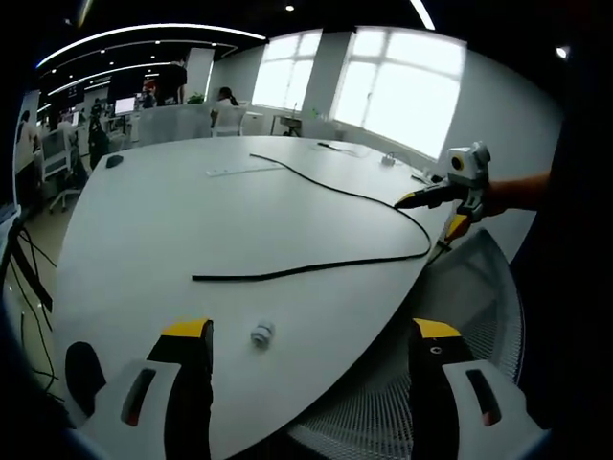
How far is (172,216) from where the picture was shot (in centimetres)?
35.2

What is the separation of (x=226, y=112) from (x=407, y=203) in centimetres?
303.0

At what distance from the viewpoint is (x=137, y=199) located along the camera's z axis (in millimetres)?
362

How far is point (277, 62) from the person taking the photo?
342.6cm

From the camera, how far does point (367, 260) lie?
0.379 m

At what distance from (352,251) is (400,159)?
2.552 meters

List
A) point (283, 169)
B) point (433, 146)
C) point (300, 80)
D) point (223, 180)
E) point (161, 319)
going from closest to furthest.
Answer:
point (161, 319)
point (223, 180)
point (283, 169)
point (433, 146)
point (300, 80)

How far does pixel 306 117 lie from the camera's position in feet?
10.910

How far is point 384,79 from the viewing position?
86.57 inches

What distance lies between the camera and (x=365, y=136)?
2714 millimetres

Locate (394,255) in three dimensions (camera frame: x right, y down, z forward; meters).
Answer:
(0.187, 0.051, 0.423)

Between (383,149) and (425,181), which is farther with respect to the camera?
(383,149)

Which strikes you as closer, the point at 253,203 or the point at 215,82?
the point at 253,203

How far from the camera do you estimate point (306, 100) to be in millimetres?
3209

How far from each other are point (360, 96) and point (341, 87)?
0.423m

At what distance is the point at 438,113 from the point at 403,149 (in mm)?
742

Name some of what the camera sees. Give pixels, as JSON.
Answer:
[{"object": "white mesh chair seat", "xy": [369, 414]}]

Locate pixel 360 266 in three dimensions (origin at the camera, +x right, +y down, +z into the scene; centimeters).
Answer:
(9.5, 6.4, 36.7)
